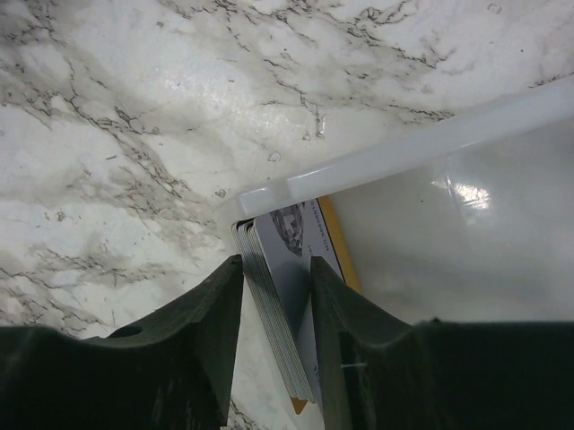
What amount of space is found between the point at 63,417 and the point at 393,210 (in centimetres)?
17.0

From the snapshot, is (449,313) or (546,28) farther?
(449,313)

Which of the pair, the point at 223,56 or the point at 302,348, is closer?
the point at 302,348

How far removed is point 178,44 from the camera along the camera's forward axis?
0.665ft

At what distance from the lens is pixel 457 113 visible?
0.169 metres

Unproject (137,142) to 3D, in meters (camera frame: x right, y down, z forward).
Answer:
(-0.097, -0.048, 0.222)

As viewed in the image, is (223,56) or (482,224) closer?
(482,224)

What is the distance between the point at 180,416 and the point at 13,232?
10.99 inches

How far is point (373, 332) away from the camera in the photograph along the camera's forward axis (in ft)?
0.234

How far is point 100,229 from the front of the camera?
9.60 inches

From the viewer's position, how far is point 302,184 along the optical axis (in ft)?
0.641

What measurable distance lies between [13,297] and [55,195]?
4.10 inches

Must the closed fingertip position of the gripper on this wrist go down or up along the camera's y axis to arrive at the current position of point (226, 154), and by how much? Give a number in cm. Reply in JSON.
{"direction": "up", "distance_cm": 5.7}

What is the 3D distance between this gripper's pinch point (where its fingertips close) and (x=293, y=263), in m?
0.008

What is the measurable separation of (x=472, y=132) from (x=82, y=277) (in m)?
0.271

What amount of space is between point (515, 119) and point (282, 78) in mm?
116

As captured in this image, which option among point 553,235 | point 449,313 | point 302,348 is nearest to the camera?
point 302,348

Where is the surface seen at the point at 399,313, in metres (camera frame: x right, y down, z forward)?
(0.061, 0.053, 0.195)

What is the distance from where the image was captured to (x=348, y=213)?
0.634 ft

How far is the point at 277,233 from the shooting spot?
14.6cm

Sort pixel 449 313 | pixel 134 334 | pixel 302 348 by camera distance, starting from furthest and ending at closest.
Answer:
pixel 449 313 → pixel 302 348 → pixel 134 334

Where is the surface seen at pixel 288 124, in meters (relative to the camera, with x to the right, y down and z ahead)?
(-0.001, -0.051, 0.193)

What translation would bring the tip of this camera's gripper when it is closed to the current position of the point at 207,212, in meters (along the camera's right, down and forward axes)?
(-0.045, -0.022, 0.069)

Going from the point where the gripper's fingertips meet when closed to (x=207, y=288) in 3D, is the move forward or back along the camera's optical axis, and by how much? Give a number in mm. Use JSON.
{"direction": "back", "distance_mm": 43}

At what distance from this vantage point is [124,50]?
213 millimetres

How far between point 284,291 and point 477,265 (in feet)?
0.345

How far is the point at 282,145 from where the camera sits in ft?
0.644
